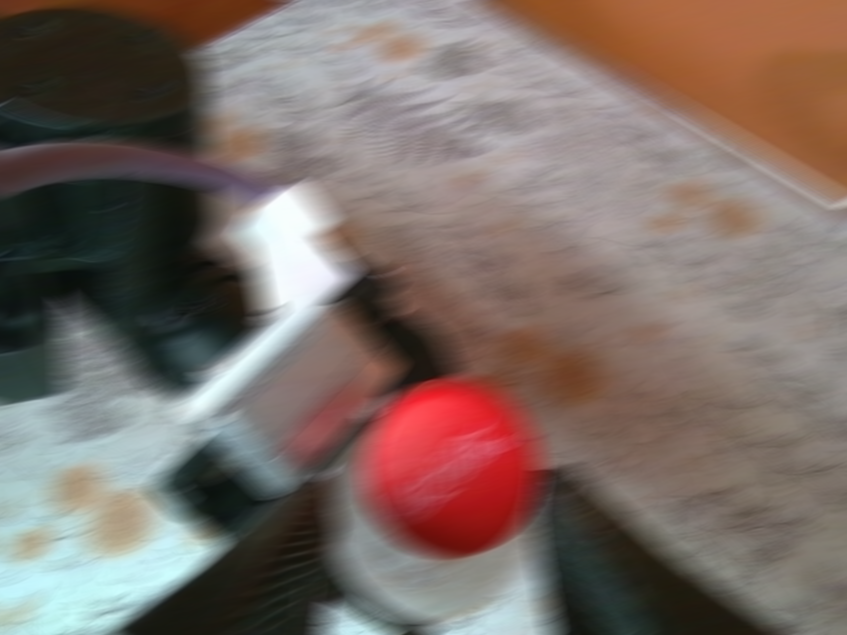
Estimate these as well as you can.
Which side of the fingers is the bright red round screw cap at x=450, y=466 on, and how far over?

Right: 2 millimeters.

